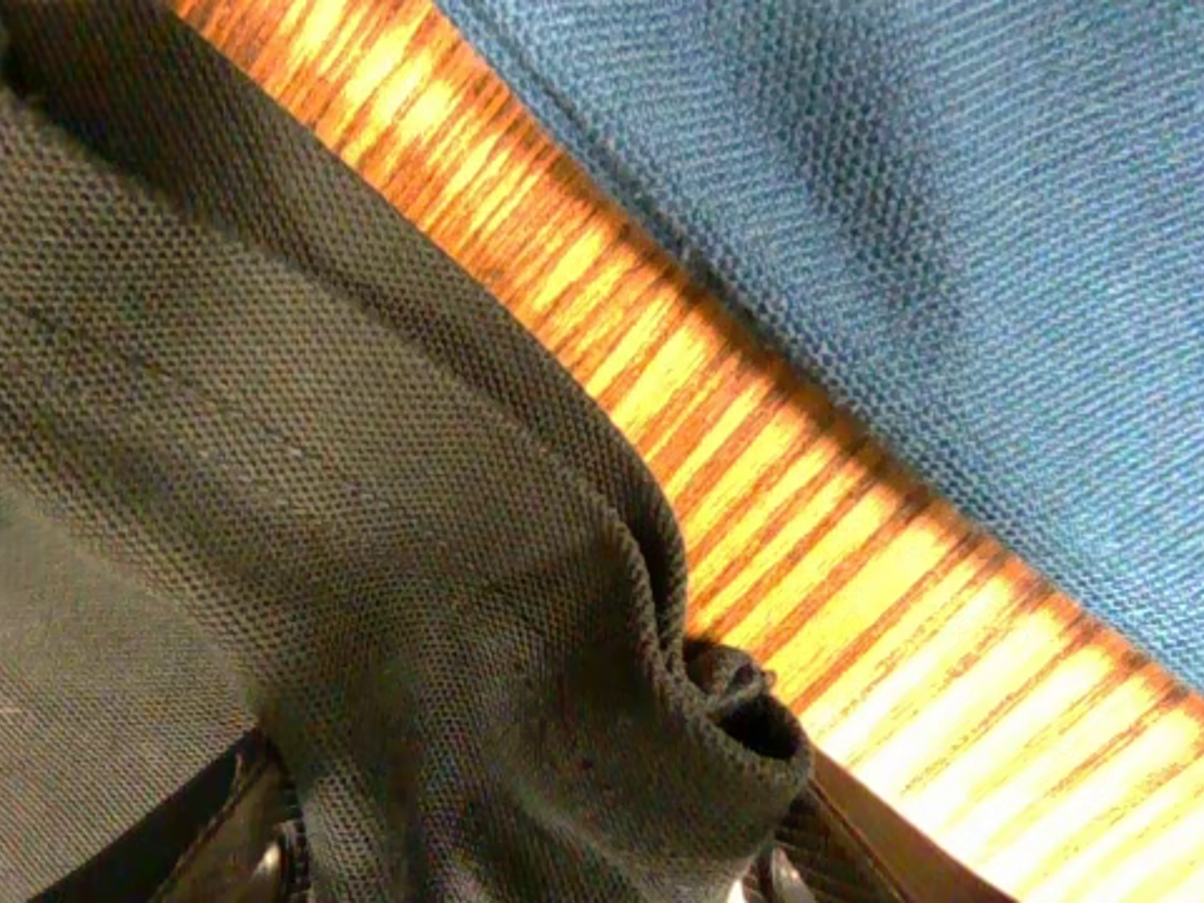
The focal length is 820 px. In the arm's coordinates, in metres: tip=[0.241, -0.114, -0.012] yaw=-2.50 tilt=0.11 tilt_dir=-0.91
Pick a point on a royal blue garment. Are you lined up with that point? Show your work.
Royal blue garment: at (1002, 196)
Going straight down, the gripper lands at: (537, 747)
Offset right in the image ≈ 0.041 m
Offset up in the image ≈ 0.062 m
Image right, in the arm's axes = (cos(yaw), sin(yaw)) = (cos(-2.50), sin(-2.50)) = (-0.801, -0.598)
Image up, in the arm's axes = (-sin(yaw), cos(yaw)) = (0.598, -0.801)
Move = offset right × image right + offset up × image up = 0.041 × (-0.801, -0.598) + 0.062 × (0.598, -0.801) = (0.004, -0.074) m
Goal = tip + move = (0.241, -0.114) + (0.004, -0.074) = (0.245, -0.188) m
Length of the move = √(0.004² + (-0.074)²) = 0.074 m
Lined up (within 0.02 m)? 0.074 ≥ 0.02, so no
